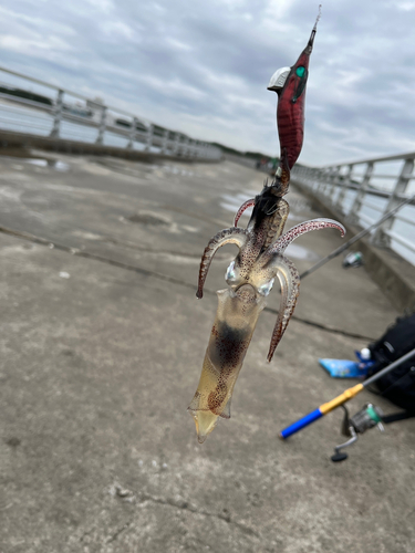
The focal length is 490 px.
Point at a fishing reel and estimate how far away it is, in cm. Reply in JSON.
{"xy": [358, 427], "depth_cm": 85.7}
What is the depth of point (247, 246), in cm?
34.8
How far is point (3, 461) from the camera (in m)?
0.73
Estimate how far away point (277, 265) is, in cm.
34.7
